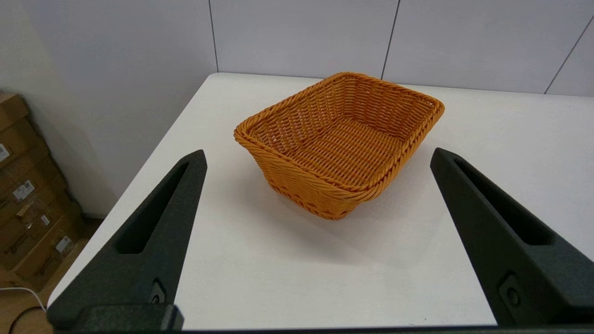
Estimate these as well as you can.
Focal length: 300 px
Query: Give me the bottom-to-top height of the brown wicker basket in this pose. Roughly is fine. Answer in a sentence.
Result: It stands 84 mm high.
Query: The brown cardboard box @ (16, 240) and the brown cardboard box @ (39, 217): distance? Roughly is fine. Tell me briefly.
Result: Approximately 91 mm.
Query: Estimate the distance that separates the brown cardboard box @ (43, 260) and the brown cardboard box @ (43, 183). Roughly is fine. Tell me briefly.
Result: Around 271 mm, point to point.
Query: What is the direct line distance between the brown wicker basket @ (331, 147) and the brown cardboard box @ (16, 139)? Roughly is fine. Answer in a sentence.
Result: It's about 957 mm.
